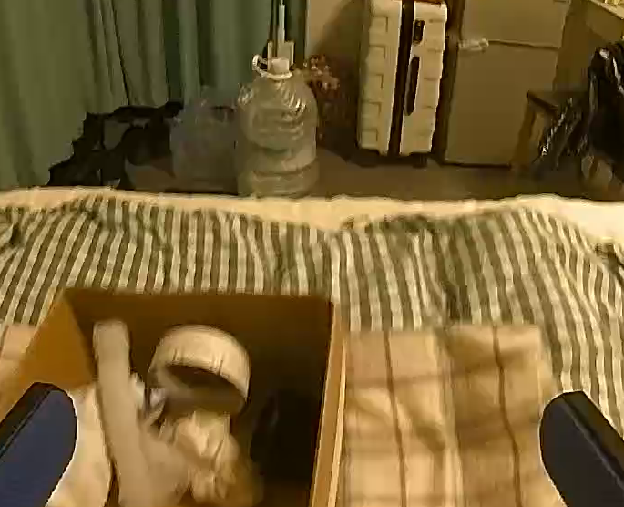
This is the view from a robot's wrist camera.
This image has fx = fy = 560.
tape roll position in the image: column 202, row 360
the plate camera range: not visible
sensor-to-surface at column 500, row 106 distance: 191 centimetres
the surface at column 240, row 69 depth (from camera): 215 centimetres
